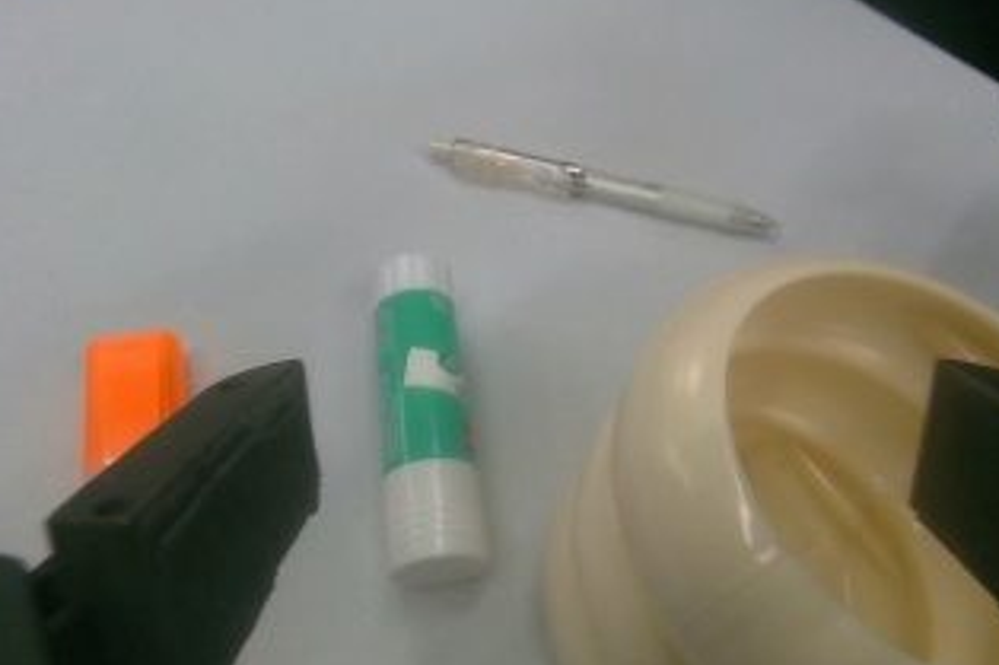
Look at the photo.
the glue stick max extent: 9.8cm
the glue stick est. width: 2.3cm
